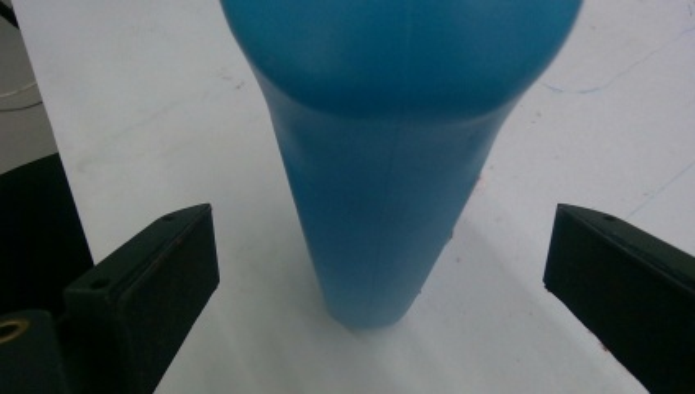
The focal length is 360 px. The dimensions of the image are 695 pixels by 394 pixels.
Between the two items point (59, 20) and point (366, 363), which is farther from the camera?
point (59, 20)

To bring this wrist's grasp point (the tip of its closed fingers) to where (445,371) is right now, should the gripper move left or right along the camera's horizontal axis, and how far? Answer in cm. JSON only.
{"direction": "right", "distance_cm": 3.7}

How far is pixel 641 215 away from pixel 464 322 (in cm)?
12.4

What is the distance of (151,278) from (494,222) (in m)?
0.179

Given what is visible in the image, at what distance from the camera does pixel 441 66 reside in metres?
0.040

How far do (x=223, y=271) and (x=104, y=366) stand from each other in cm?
13.0

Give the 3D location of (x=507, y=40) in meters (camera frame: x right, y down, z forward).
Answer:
(0.019, -0.018, 0.041)

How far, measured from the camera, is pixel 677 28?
277mm

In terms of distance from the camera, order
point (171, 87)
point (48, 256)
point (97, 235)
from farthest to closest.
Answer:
point (48, 256)
point (171, 87)
point (97, 235)

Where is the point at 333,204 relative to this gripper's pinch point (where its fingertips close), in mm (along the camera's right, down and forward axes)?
(-11, -5, -44)

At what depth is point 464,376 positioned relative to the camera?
0.536 feet

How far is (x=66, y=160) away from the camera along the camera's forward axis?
0.737ft

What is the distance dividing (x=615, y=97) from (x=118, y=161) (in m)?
0.333

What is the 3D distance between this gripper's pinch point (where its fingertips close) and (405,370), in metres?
0.093

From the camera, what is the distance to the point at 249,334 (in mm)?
174

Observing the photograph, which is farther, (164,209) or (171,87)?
(171,87)

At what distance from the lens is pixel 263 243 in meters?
0.196

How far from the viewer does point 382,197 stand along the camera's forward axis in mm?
63

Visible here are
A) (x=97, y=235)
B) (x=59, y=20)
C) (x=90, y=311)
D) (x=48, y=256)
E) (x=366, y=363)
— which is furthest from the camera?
(x=48, y=256)

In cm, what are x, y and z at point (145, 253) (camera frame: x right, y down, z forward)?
(-4.0, 1.1, 7.0)

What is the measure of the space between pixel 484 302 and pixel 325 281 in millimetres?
99

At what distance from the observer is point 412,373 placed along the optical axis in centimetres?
16.5

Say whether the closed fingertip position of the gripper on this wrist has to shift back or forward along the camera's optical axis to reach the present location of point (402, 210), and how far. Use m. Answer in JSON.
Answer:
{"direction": "back", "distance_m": 0.045}

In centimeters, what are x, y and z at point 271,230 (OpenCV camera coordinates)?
(-4.2, 1.9, 20.0)

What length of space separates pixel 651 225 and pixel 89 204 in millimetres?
323

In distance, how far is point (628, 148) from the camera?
0.223 meters

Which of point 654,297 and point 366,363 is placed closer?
point 654,297
